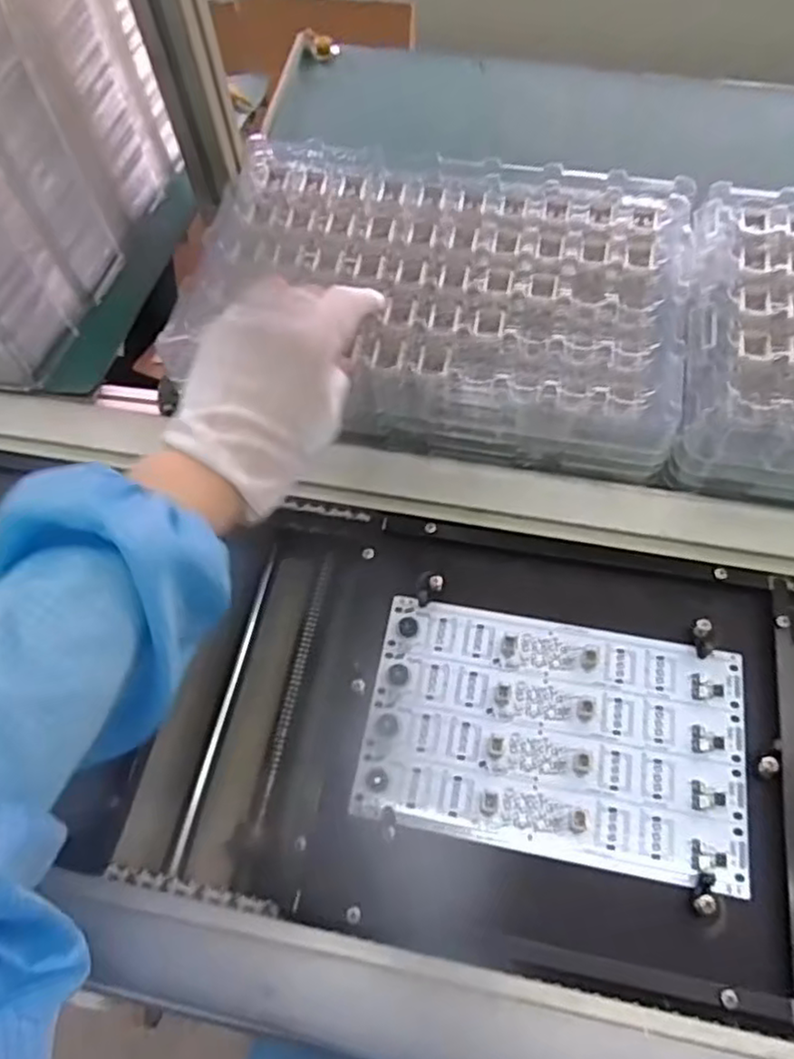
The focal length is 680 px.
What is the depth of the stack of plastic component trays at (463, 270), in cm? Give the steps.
Edge pixels: (159, 337), (683, 411)
Actual size ≈ 37.9 cm
Size in the image = √((683 − 159)² + (411 − 337)²) = 529 px
Distance from the camera = focal length × actual size ÷ size in the image = 680 × 37.9 ÷ 529 = 48.7 cm
